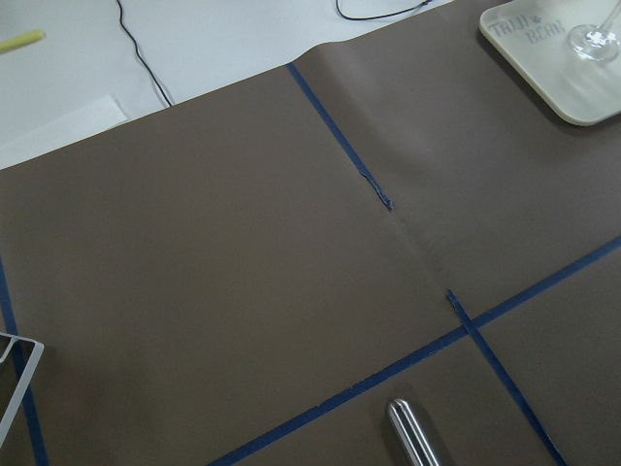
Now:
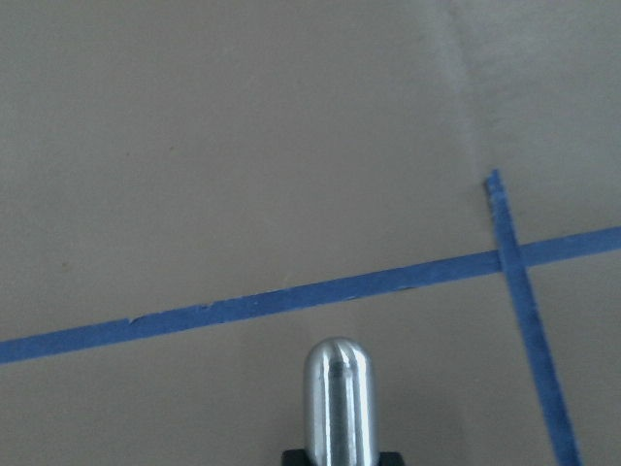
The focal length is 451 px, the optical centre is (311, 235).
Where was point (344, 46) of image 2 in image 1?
[364, 249]
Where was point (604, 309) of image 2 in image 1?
[512, 337]
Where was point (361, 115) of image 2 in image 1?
[384, 280]
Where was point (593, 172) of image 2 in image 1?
[488, 279]
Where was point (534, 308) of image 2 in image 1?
[485, 345]
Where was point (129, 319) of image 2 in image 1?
[317, 405]
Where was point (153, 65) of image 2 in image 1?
[278, 281]
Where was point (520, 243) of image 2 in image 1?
[471, 319]
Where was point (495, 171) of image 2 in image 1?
[449, 290]
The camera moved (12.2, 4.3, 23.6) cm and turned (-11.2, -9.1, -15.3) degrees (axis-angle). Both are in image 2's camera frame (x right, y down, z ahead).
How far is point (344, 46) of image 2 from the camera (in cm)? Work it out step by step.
Match in image 1: (364, 249)
Lens distortion: small
Without the rotation = (364, 249) rotated by (11.2, 9.1, 15.3) degrees = (445, 184)
Disparity in y = 184 − 46 = 138 px
Pixels from centre = 184 − 235 = -51 px
Depth = (focal length × move down − pixels from centre × move ahead) / disparity = (451 × 4.3 − (-51) × 23.6) / 138 = (1939.3 − (-1203.6)) / 138 = 3142.9 / 138 = 22.8 cm
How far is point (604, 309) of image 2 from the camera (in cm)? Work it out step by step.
Match in image 1: (512, 337)
Lens distortion: small
Without the rotation = (512, 337) rotated by (11.2, 9.1, 15.3) degrees = (570, 314)
Disparity in x = 570 − 604 = -34 px
Pixels from centre = 570 − 311 = 259 px
Depth = (focal length × move right − pixels from centre × move ahead) / disparity = (451 × 12.2 − 259 × 23.6) / (-34) = (5502.2 − 6112.4) / (-34) = -610.2 / (-34) = 17.9 cm
